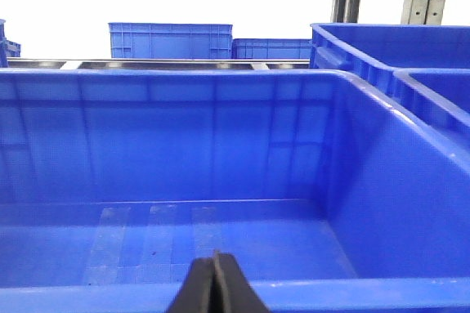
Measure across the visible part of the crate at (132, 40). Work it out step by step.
Real size ≈ 43.1 cm
Edge pixels: (111, 40), (231, 40)
Apparent size = 231 - 111 = 120 px
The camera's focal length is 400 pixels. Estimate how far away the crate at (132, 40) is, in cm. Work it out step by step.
Depth = focal length · real size / apparent size = 400 · 43.1 / 120 = 143.7 cm
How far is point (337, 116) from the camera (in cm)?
43.5
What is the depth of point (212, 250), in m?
0.42
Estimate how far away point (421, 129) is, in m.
0.29
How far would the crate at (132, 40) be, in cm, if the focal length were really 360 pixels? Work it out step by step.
Depth = focal length · real size / apparent size = 360 · 43.1 / 120 = 129.3 cm
